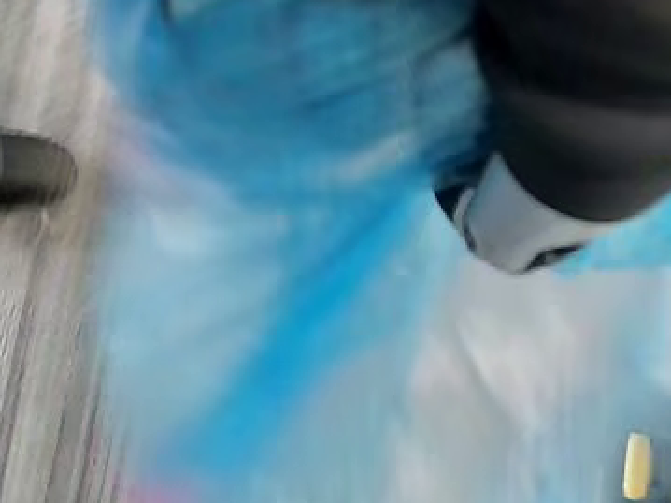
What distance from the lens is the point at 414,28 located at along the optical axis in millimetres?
84

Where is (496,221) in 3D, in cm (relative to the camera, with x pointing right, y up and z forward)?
(2.6, 0.5, 9.0)

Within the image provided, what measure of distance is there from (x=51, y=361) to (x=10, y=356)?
0.109 ft

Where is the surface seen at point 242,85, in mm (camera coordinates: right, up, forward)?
(-17, 31, 105)

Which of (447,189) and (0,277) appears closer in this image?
(447,189)

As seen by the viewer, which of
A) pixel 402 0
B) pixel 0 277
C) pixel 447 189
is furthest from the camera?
pixel 0 277

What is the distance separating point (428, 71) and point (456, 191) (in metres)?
0.03

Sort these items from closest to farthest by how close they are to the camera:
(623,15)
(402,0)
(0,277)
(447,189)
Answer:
(623,15)
(402,0)
(447,189)
(0,277)

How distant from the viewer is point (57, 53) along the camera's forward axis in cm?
56.6

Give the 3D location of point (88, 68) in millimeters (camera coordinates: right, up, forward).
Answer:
(-239, 182, 580)

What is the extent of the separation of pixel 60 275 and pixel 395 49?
56.4 cm

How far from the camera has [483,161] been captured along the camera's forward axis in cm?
9.9

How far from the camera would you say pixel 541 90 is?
5.9 centimetres

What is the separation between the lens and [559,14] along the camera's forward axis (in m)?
0.05

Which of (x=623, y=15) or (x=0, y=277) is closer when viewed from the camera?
(x=623, y=15)

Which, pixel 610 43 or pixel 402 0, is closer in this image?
pixel 610 43

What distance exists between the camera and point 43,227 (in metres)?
0.57

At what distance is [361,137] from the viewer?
0.351 feet

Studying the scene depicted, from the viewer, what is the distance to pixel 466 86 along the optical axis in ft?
0.29

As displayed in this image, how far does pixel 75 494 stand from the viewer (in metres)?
0.60

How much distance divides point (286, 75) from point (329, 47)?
12mm

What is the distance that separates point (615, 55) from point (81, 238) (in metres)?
0.60
